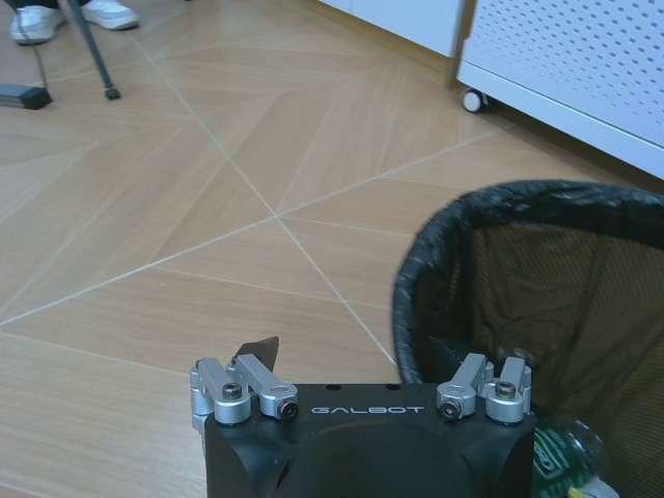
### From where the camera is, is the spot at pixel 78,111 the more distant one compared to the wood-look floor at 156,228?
Yes.

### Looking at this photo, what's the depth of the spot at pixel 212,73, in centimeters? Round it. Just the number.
105

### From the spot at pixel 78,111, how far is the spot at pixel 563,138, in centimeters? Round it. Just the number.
106

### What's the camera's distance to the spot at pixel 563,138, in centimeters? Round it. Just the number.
79

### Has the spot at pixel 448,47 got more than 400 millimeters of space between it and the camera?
Yes.

